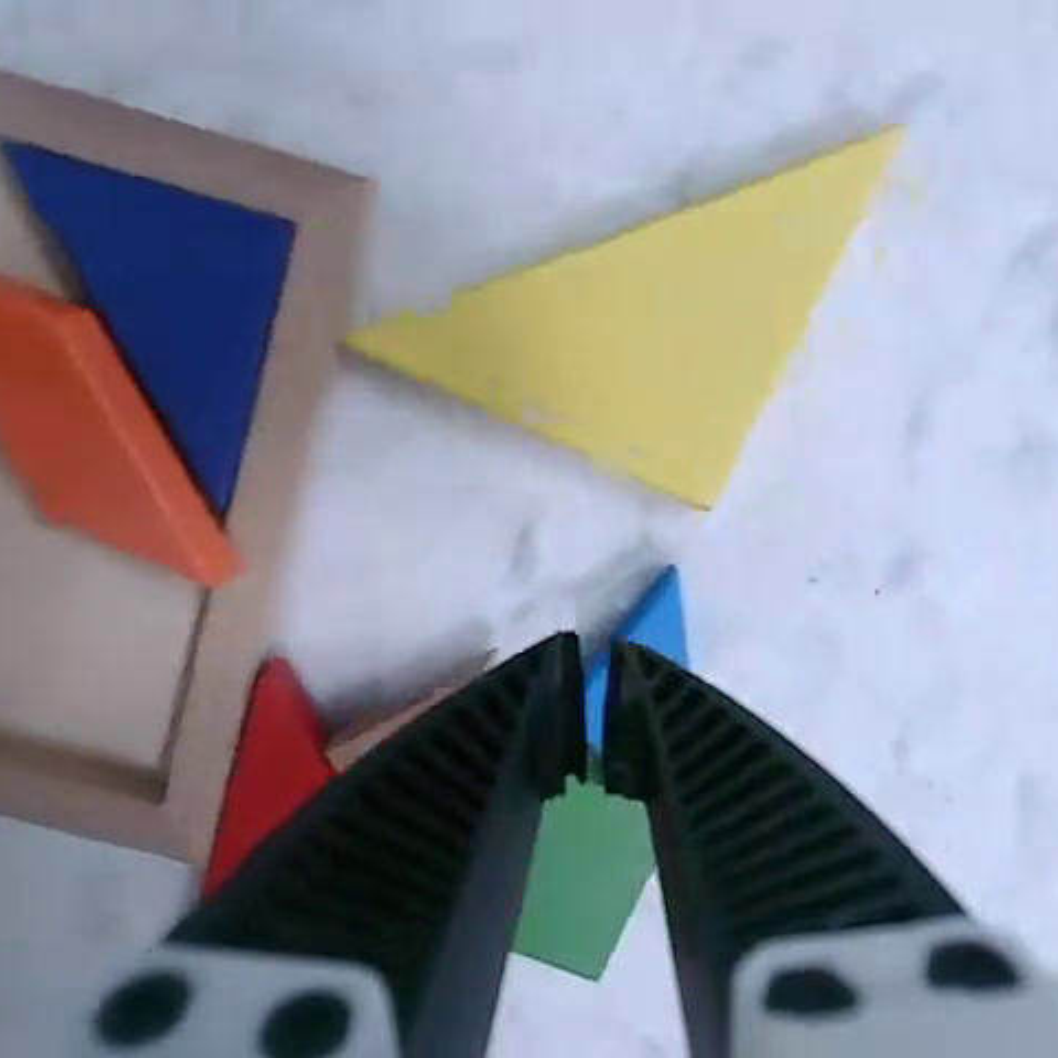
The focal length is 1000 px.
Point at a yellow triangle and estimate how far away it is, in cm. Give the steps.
Location: (629, 342)
Endpoints: (622, 231), (721, 493)
Size in the image = √((721 - 622)² + (493 - 231)²) = 280 px
Actual size ≈ 4.7 cm
Distance = focal length × actual size / size in the image = 1000 × 4.7 / 280 = 16.8 cm
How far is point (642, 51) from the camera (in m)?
0.169
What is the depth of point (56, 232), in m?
0.165
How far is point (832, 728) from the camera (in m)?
0.185
